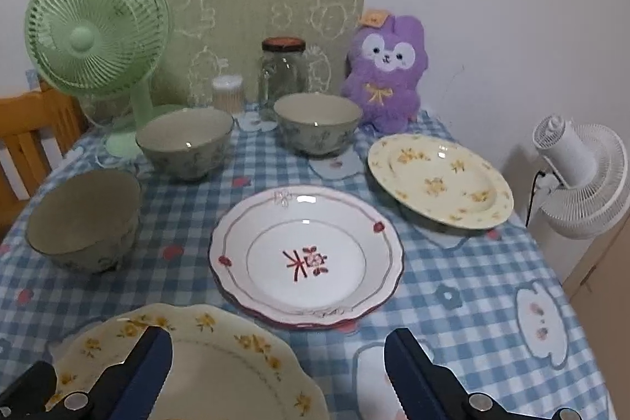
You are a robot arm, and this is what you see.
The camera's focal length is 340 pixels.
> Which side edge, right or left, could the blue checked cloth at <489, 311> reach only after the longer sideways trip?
Left.
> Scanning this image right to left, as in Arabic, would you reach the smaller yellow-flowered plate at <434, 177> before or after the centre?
Before.
